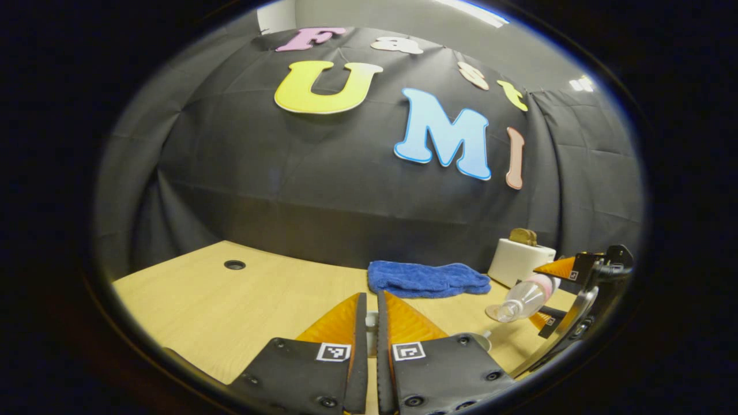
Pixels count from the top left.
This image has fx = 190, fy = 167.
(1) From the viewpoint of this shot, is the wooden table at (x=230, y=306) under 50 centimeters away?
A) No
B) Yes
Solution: B
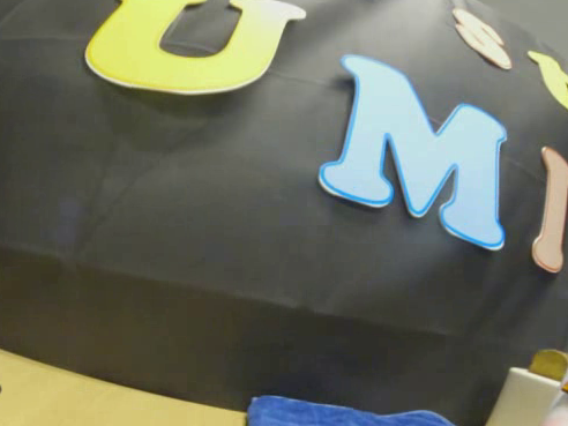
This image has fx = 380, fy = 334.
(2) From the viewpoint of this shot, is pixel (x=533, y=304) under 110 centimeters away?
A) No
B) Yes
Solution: B
